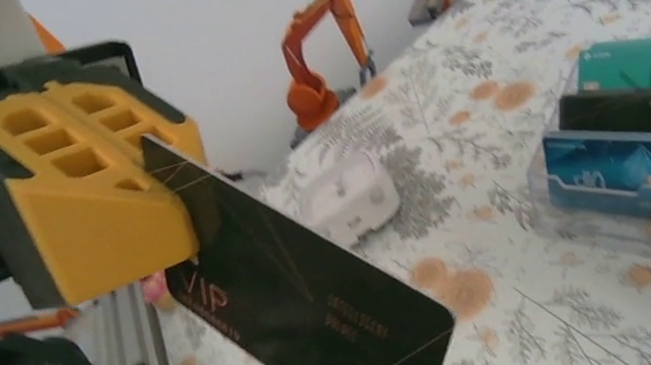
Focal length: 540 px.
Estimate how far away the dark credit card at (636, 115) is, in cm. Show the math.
True size ~ 2.5 cm
Endpoints: (636, 91), (636, 130)
Size in the image = 130 - 91 = 39 px
Depth = focal length * true size / size in the image = 540 * 2.5 / 39 = 34.6 cm
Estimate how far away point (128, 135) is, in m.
0.14
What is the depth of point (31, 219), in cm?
12.3
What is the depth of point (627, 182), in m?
0.34
